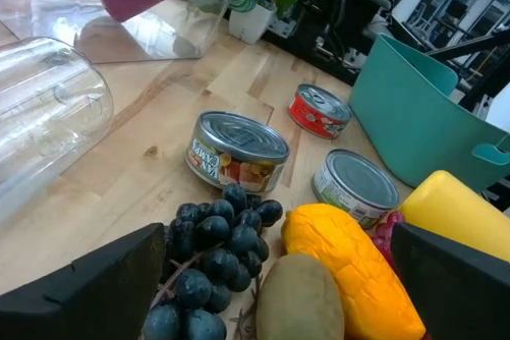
### From the camera's perspective, is 'to the left of the brown kiwi-like fruit at pixel (301, 302)' a wrong description of where the dark grapes at pixel (213, 258) is?
a: no b: yes
a

### Numbering the items starting from the image's right edge, which gets number 1, the dark grapes at pixel (213, 258) or the brown kiwi-like fruit at pixel (301, 302)?
a: the dark grapes b: the brown kiwi-like fruit
b

